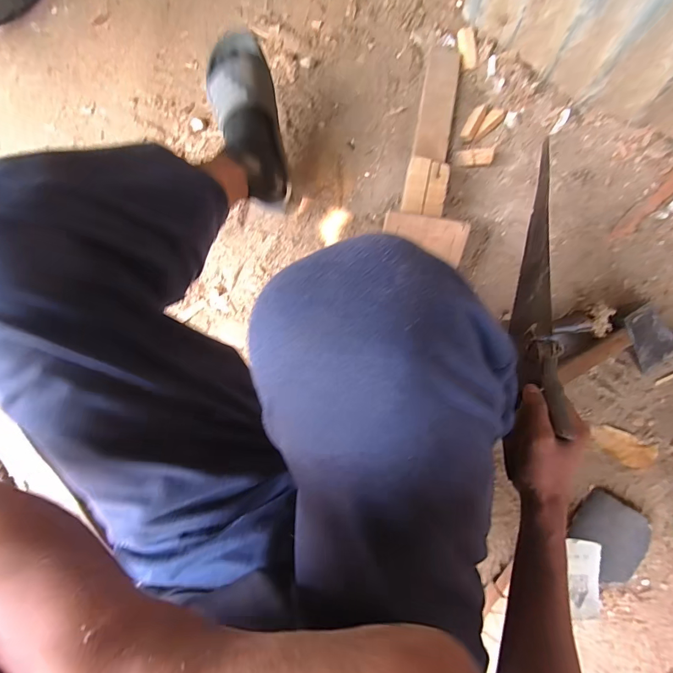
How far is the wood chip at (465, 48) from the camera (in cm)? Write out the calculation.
Edge pixels: (463, 27), (471, 69)
True span ≈ 7.7 cm
Span in the image = sqrt((471 - 463)^2 + (69 - 27)^2) = 43 px
Focal length ≈ 350 px
Depth = focal length * true span / span in the image = 350 * 7.7 / 43 = 62.7 cm
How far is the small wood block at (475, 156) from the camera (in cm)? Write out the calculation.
Edge pixels: (451, 159), (494, 156)
True span ≈ 7.8 cm
Span in the image = sqrt((494 - 451)^2 + (159 - 156)^2) = 43 px
Depth = focal length * true span / span in the image = 350 * 7.8 / 43 = 63.5 cm
